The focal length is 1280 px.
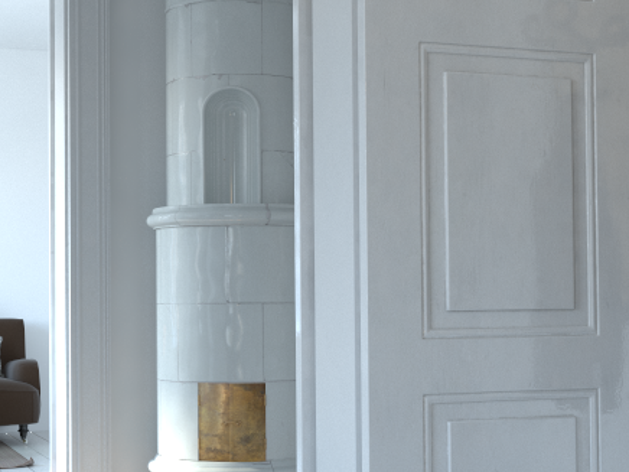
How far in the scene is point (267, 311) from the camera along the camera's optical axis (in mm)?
5113

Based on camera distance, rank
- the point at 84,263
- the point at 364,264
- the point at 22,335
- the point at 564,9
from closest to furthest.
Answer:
1. the point at 364,264
2. the point at 564,9
3. the point at 84,263
4. the point at 22,335

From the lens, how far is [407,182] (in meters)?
2.60

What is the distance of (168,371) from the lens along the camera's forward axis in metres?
5.22

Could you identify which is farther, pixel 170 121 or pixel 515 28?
pixel 170 121

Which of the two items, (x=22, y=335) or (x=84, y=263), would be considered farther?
(x=22, y=335)

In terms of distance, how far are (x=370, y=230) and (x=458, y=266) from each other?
21 centimetres

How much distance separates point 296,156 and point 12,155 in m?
6.78

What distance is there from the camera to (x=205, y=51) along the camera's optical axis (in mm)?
5220

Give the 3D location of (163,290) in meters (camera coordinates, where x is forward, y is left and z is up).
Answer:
(5.26, 0.62, -0.23)

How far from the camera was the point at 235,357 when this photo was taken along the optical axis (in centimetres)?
508

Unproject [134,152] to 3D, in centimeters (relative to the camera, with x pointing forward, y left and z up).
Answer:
(559, 79, 37)

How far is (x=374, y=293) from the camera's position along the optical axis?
2563 mm

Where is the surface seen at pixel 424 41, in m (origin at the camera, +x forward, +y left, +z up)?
(2.63, -0.22, 0.40)

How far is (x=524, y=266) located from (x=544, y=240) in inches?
2.9

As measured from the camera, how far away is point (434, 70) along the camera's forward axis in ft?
8.68

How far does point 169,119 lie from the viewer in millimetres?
5369

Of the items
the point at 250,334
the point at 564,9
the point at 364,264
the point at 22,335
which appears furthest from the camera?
the point at 22,335

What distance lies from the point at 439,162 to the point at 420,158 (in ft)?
0.15

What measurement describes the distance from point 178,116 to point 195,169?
0.82 ft

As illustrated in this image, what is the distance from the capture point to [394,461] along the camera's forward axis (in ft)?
8.40

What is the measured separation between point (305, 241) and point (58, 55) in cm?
302

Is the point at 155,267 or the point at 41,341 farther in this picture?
the point at 41,341
